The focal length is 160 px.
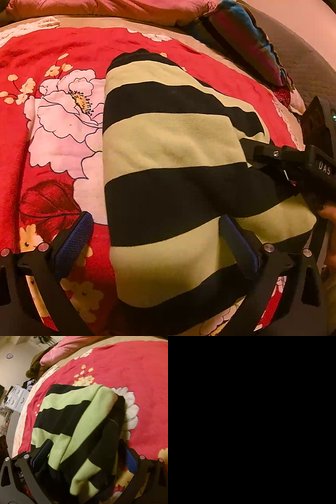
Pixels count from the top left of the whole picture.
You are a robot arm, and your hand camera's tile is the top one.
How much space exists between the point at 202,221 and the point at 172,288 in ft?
0.158

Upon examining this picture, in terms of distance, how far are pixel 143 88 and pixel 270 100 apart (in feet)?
1.803

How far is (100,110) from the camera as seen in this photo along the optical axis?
149 mm

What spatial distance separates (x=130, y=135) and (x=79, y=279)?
11.2cm

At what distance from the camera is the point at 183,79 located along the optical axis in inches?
5.36

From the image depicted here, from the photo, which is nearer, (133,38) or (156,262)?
(156,262)

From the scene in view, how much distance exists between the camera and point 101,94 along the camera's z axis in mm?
158

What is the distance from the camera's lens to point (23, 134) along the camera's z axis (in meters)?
0.098

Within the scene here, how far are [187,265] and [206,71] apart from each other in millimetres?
345

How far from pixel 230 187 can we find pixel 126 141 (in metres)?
0.077

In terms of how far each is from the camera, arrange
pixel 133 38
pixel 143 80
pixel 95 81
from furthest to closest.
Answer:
pixel 133 38 > pixel 95 81 > pixel 143 80

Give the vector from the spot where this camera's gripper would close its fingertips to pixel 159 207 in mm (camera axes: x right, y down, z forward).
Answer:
(5, -14, -43)

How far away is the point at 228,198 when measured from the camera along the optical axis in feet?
0.336

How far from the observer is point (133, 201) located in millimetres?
87

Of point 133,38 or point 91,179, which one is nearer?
point 91,179

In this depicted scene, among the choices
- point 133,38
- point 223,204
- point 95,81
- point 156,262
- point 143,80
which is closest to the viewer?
point 156,262

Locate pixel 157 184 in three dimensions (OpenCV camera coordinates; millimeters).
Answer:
(-6, 9, 91)

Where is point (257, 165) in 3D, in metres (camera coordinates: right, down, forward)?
(0.081, -0.002, 0.127)

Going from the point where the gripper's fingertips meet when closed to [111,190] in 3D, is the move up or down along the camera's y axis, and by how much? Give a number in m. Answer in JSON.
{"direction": "up", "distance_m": 0.023}

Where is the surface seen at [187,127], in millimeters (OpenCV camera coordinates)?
(14, -28, 107)

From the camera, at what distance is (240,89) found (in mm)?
337

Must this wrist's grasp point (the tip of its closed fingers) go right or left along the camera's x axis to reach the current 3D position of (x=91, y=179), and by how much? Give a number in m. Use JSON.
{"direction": "left", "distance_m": 0.053}

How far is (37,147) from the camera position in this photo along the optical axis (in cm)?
10.4

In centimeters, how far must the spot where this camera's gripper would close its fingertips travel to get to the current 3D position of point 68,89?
16.5

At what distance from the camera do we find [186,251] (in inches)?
3.29

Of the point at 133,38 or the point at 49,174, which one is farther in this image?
the point at 133,38

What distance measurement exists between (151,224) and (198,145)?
6.0 cm
